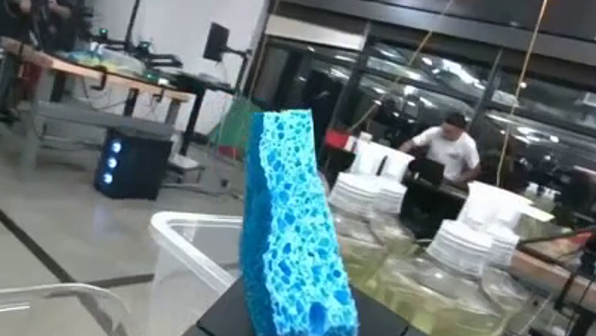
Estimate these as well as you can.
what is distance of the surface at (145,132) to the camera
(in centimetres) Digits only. 356.5
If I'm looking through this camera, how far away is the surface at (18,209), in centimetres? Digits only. 259.7
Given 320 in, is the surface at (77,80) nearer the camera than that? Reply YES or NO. YES
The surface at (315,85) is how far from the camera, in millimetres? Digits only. 5445
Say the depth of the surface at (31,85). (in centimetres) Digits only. 324.9
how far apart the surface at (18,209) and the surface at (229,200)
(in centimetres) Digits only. 207.1
